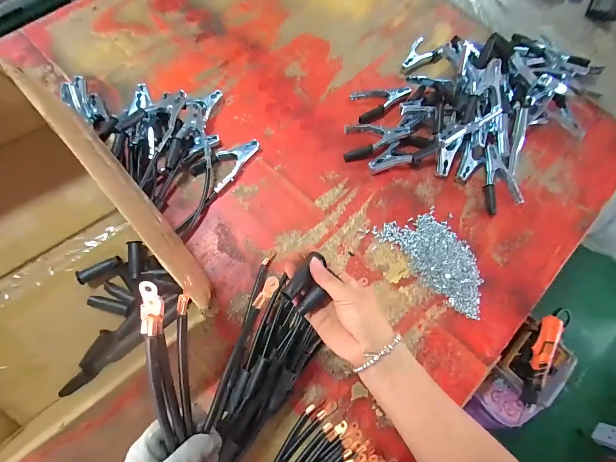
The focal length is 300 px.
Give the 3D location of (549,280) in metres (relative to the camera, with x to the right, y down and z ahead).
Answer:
(0.486, 0.099, 0.607)

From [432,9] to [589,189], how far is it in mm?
616

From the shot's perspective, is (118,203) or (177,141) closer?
(118,203)

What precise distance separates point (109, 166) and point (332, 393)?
0.493m

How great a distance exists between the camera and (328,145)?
26.18 inches

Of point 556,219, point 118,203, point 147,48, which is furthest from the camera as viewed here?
point 147,48

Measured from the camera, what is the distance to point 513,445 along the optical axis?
4.396 ft

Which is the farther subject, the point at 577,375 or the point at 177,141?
the point at 577,375

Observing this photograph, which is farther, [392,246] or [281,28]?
[281,28]

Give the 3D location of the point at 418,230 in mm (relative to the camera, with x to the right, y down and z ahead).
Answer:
(223, -2, 610)

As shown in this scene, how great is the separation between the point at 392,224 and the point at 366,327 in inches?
13.50

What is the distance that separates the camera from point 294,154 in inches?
25.81

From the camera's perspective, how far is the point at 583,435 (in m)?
1.278

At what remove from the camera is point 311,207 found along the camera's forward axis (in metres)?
0.611

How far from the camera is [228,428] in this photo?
17.35 inches

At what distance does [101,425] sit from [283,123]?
64.9 cm

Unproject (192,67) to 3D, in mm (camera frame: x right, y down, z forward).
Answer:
(-271, -385, 713)

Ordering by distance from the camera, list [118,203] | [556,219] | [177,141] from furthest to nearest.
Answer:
1. [556,219]
2. [177,141]
3. [118,203]

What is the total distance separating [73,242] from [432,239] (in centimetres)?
63.9

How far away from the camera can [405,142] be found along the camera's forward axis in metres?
0.674

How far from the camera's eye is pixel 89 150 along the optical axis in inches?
15.63

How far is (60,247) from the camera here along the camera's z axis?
491 mm

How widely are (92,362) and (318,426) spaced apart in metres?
0.371
